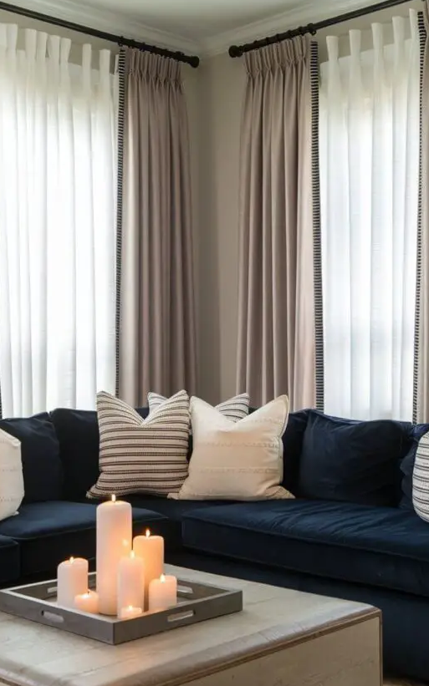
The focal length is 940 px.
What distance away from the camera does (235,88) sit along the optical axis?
219 inches

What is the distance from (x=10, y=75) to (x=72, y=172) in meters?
0.58

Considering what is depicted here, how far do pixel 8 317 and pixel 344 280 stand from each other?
1.75 m

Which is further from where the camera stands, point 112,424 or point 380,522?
point 112,424

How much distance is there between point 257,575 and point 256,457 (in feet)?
2.01

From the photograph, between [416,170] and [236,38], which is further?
[236,38]

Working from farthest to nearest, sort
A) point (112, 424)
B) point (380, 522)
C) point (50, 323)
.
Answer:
point (50, 323) > point (112, 424) > point (380, 522)

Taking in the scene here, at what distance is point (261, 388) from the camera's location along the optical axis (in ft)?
17.3

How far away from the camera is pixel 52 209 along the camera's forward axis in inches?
196

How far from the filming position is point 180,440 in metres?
4.15

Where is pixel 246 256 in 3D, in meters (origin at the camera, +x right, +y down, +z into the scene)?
(0.18, -0.49, 5.35)

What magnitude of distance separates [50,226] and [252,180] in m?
1.17

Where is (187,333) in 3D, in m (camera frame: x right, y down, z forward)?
(-0.16, -0.05, 5.58)

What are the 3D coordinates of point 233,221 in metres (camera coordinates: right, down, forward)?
(0.11, -0.72, 5.59)

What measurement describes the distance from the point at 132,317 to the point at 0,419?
1.06 metres

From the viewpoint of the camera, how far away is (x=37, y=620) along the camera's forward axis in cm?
241

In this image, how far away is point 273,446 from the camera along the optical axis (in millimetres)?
3987

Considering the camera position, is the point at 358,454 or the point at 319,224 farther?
the point at 319,224

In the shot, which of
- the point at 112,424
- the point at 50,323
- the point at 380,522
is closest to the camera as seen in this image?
the point at 380,522

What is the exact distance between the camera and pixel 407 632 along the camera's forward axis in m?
2.93

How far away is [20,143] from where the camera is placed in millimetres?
4830

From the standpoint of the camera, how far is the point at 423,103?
4.52m

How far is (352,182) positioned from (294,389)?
1138mm
